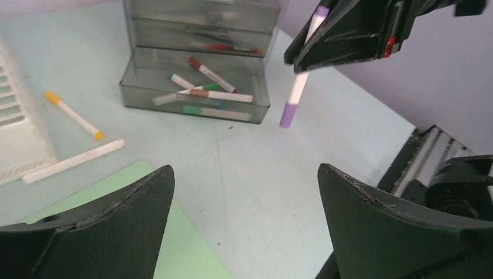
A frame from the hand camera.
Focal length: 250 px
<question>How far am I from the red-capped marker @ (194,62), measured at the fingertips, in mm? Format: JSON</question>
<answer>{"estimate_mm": 407}</answer>
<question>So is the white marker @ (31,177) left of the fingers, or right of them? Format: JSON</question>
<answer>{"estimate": "left"}</answer>
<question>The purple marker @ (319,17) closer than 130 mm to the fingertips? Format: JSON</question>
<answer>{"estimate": false}</answer>
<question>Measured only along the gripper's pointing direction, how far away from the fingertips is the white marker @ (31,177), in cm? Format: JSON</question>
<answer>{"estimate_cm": 8.0}</answer>
